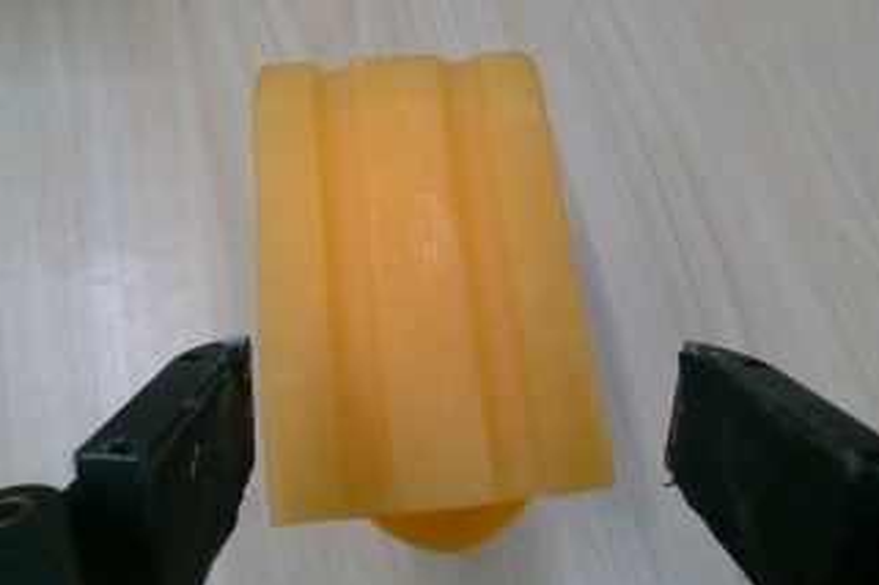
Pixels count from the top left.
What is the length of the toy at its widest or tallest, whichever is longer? Approximately 12.3 cm.
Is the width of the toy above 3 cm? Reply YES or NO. YES
